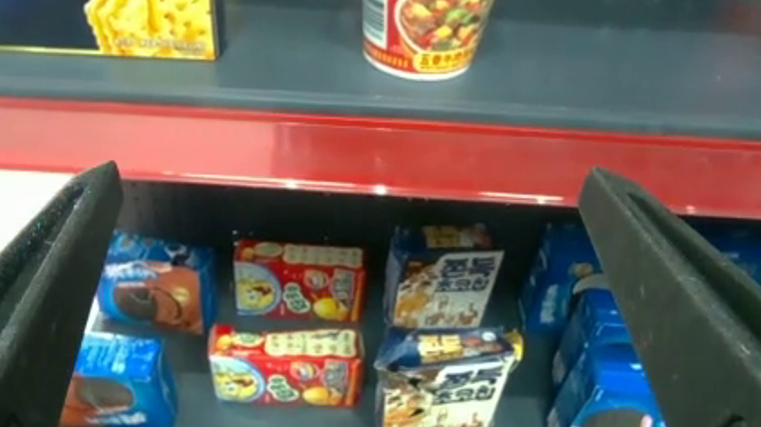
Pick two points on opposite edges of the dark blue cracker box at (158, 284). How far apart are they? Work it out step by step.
Actual size ≈ 10.1 cm
Opposite edges: (152, 324), (166, 242)
Apparent size = √((166 − 152)² + (324 − 242)²) = 83 px
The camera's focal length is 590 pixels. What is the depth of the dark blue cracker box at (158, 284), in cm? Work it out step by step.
Depth = focal length × actual size / apparent size = 590 × 10.1 / 83 = 71.8 cm
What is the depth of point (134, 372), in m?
0.57
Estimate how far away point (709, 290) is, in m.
0.09
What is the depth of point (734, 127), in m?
0.31
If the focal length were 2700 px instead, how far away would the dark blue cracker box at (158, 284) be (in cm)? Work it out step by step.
Depth = focal length × actual size / apparent size = 2700 × 10.1 / 83 = 328.6 cm
